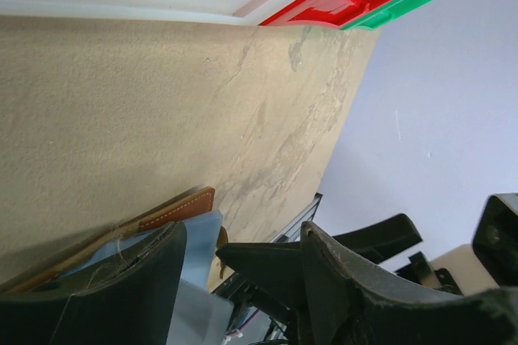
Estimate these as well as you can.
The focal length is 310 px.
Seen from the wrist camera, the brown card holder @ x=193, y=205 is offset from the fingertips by 32 mm left.
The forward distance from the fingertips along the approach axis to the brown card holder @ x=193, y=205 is 32 mm.
